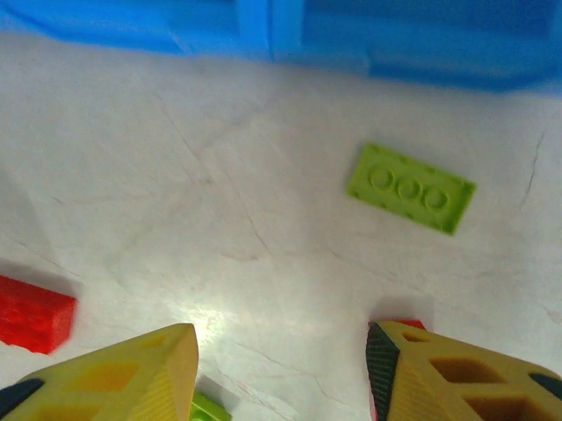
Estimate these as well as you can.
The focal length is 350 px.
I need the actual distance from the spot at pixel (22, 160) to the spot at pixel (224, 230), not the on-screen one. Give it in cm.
13.3
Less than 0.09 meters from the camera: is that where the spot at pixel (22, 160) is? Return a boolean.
false
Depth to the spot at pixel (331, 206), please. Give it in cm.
20.5
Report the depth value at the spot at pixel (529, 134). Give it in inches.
7.5
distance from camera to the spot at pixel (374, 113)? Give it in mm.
194
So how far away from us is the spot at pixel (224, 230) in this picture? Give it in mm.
212
